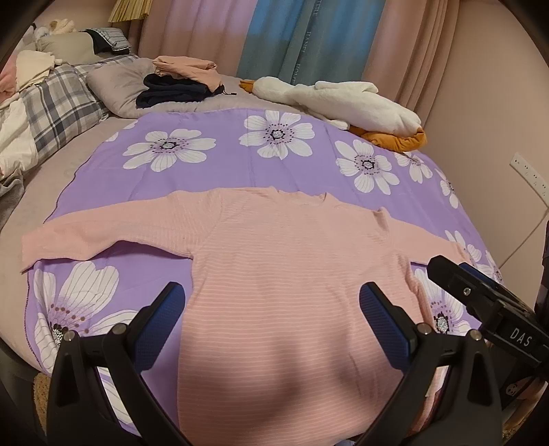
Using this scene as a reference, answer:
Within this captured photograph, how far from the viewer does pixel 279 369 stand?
181 mm

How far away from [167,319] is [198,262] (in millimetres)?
174

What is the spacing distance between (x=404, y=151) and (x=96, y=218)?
951 millimetres

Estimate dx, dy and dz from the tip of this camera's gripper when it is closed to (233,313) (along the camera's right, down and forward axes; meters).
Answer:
(-0.046, 0.065, 0.089)

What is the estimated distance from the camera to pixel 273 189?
41.2 centimetres

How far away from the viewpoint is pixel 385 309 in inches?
3.19

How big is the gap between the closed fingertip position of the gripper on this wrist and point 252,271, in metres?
0.143

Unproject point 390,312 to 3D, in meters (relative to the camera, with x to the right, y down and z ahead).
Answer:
(0.052, 0.039, 0.078)

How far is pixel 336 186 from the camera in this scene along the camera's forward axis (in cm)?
50.2

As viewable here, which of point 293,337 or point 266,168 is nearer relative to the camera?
point 293,337

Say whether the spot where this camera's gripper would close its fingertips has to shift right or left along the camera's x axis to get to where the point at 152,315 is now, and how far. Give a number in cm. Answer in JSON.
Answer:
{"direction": "left", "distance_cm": 5.3}

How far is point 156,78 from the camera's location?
0.513m

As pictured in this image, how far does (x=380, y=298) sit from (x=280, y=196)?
328mm

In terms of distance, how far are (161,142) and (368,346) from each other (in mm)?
619

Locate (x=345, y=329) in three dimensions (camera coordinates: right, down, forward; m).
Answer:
(0.088, 0.132, 0.231)

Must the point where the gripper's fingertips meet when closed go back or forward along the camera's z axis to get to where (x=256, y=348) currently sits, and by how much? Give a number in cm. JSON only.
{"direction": "forward", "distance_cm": 6.4}

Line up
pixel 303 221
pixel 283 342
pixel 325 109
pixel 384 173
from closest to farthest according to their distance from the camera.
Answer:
pixel 283 342
pixel 303 221
pixel 384 173
pixel 325 109

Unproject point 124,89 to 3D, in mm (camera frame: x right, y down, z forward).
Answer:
(-578, -517, 526)

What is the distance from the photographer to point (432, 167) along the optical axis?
752 millimetres

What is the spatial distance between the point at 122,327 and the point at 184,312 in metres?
0.157

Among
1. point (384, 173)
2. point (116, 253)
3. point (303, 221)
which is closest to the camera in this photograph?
point (116, 253)

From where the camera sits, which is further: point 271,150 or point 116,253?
point 271,150

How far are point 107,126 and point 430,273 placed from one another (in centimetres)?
86.0

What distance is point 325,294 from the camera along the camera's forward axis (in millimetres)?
266

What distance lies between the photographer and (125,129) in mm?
474

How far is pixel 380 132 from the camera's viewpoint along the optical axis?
69.7 centimetres

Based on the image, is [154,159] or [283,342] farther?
[154,159]
